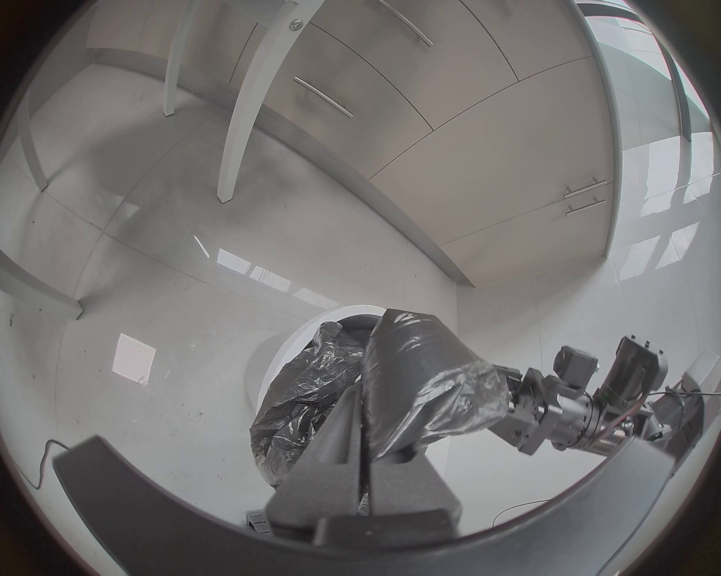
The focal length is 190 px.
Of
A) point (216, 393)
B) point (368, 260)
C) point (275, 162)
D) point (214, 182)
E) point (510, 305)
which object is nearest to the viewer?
point (216, 393)

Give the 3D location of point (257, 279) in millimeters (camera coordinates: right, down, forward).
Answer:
(-212, -19, 368)

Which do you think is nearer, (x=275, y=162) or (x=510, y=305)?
(x=275, y=162)

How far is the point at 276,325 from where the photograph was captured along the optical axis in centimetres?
37.5

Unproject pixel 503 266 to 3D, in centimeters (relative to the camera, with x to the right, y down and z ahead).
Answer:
(61.0, -9.6, 72.0)

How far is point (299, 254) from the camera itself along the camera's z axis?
1.467ft

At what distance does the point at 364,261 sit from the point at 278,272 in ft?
0.886

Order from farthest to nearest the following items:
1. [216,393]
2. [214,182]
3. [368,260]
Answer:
[368,260]
[214,182]
[216,393]

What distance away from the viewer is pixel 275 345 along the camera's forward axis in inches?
14.28

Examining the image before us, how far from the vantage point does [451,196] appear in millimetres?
499

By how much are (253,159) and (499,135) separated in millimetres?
592

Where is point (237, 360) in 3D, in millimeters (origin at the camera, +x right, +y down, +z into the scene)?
(-226, 132, 308)

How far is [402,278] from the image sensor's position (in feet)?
2.315

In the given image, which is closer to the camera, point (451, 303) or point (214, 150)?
point (214, 150)

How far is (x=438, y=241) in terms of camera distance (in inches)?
27.14

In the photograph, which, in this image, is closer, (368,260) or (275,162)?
(275,162)

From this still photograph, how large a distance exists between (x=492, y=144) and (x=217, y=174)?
0.631m

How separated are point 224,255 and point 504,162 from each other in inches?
26.43

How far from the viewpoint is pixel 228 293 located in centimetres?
32.4

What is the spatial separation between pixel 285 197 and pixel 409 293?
1.702 ft

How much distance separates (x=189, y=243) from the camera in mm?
287

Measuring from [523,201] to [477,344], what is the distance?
2.137 ft

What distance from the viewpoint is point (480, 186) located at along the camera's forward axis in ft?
1.452
